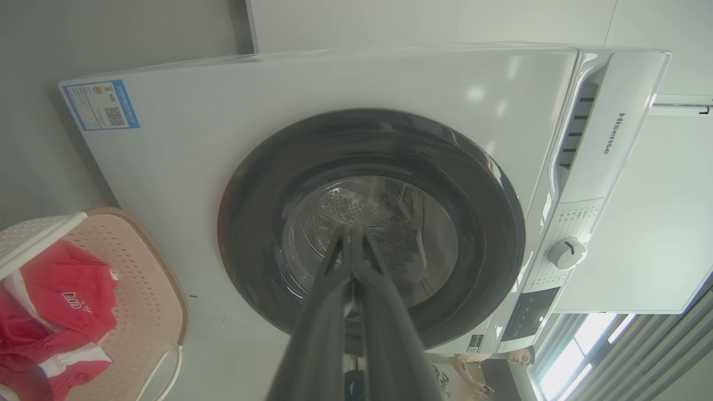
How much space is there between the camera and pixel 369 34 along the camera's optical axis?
883 millimetres

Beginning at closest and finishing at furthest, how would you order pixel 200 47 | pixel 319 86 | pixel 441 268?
pixel 319 86 < pixel 441 268 < pixel 200 47

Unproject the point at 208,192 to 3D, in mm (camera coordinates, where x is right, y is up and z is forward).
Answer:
(-245, 35, 446)

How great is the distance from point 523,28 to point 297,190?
0.89 meters

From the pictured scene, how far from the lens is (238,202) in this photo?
414 millimetres

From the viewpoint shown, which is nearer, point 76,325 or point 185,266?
point 76,325

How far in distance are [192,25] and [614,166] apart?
99.8 cm

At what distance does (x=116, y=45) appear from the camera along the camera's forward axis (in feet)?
1.65

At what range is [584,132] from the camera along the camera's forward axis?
0.36 metres

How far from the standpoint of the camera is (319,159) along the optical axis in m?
0.38

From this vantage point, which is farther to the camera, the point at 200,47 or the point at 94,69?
the point at 200,47

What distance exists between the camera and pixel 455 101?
33.9 centimetres

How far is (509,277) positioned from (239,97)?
1.577 ft

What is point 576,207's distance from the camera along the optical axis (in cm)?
42.7

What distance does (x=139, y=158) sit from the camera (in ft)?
1.41

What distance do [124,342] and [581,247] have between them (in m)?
0.82

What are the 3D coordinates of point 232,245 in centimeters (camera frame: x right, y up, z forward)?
(-21.0, -5.3, 45.6)

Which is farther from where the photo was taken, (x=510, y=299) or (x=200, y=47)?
(x=200, y=47)

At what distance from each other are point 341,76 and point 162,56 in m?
0.56

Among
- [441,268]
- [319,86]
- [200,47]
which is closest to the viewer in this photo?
[319,86]

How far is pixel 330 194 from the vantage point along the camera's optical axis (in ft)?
1.48

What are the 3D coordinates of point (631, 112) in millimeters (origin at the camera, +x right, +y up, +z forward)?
(370, 137, 352)
